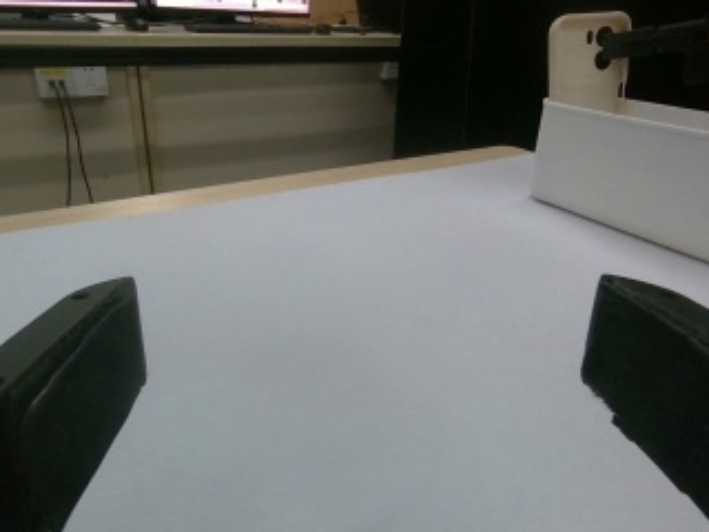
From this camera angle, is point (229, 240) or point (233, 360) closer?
point (233, 360)

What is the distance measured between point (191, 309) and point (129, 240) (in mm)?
108

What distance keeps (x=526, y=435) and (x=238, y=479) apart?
12.8cm

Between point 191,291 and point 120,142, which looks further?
point 120,142

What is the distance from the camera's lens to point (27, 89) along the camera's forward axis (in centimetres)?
114.7

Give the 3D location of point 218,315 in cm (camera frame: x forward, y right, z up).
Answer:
(27.8, -8.1, -2.9)

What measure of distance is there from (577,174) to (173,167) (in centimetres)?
131.2

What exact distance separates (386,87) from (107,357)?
190.6 cm

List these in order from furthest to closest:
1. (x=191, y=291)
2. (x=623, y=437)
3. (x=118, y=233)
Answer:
(x=118, y=233) → (x=191, y=291) → (x=623, y=437)

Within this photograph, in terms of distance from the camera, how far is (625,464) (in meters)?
0.214

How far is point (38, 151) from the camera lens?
1.217m

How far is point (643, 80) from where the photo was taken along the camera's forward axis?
109.3cm

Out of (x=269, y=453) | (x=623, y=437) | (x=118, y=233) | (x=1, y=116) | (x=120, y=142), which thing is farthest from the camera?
(x=120, y=142)

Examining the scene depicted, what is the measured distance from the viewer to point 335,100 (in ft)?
5.703

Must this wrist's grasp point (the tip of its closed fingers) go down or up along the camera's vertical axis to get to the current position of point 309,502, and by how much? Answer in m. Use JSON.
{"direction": "down", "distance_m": 0.082}

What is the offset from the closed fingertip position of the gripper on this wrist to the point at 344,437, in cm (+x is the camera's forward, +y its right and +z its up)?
(9.6, -0.5, -6.7)

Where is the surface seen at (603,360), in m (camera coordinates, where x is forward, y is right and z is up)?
(0.088, 0.043, -0.017)

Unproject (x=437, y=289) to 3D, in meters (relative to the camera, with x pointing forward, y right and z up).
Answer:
(0.328, 0.055, -0.016)

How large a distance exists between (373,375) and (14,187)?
1.365 metres

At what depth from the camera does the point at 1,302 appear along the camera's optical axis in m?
0.268

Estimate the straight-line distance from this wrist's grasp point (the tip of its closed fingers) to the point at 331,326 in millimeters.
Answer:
169

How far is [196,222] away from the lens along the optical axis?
38.7 cm

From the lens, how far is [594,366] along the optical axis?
9.1 cm

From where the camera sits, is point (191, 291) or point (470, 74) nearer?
point (191, 291)

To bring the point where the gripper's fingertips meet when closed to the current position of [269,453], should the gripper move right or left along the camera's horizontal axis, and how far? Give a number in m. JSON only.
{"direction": "left", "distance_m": 0.036}

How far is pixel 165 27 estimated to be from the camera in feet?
4.722

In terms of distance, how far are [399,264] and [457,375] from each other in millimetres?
119
